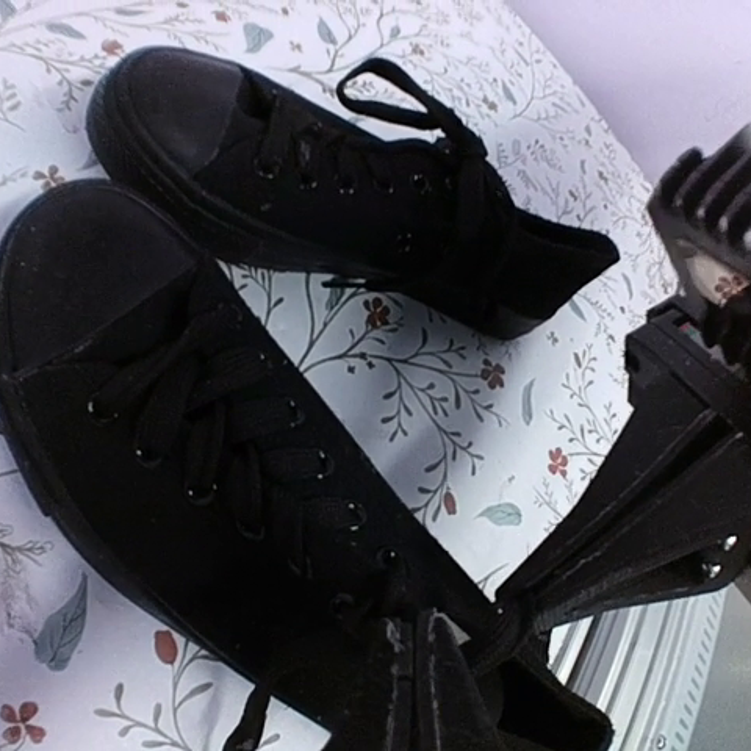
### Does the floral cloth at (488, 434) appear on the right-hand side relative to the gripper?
yep

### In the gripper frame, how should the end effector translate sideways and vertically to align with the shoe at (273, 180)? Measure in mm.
To line the gripper up with the shoe at (273, 180) in its own frame, it should move 51 mm left and 71 mm up.

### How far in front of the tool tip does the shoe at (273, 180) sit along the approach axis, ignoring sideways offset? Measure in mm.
Approximately 127 mm.

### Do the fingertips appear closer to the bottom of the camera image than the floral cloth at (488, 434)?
Yep.

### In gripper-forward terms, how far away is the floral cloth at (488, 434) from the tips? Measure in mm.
158 mm from the fingertips.

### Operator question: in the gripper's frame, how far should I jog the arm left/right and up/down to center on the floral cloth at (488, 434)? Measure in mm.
Move the gripper 36 mm right and 54 mm down.

